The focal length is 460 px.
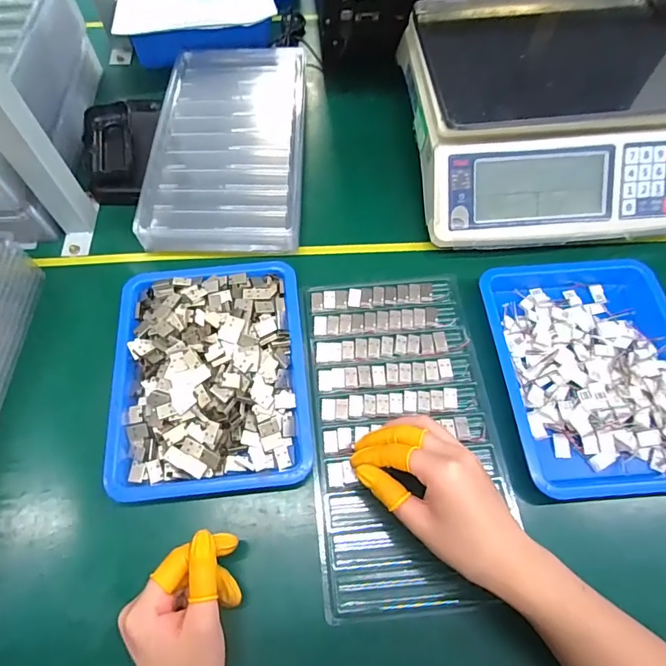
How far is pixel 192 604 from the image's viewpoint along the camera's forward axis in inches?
12.29

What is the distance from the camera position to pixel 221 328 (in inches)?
16.64

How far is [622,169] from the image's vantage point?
478 mm

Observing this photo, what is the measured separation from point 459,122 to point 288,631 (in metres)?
0.463

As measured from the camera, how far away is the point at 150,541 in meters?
0.413

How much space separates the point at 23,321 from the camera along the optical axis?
457mm

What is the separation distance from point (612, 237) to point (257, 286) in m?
0.375

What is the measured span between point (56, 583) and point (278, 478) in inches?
7.76

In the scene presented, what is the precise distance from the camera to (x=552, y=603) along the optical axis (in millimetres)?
312

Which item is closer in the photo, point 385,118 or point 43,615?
point 43,615

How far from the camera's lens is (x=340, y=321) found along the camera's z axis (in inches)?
18.23

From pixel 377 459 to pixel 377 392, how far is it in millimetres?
87

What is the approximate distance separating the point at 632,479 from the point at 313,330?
0.996ft

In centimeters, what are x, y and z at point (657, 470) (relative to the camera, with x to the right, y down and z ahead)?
(27.1, 11.4, 40.9)

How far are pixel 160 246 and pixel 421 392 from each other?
0.312 m

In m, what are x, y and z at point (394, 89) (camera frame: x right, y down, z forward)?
(0.081, -0.323, 0.603)

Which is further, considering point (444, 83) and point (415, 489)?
point (444, 83)

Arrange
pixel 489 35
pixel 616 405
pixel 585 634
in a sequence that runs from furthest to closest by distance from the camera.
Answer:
pixel 489 35, pixel 616 405, pixel 585 634

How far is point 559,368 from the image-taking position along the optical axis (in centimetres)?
43.3

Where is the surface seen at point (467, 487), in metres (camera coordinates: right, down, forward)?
(0.090, 0.103, 0.320)

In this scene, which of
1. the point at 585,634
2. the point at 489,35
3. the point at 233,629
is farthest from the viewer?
the point at 489,35

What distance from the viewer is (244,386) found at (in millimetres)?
407

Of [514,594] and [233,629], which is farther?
[233,629]
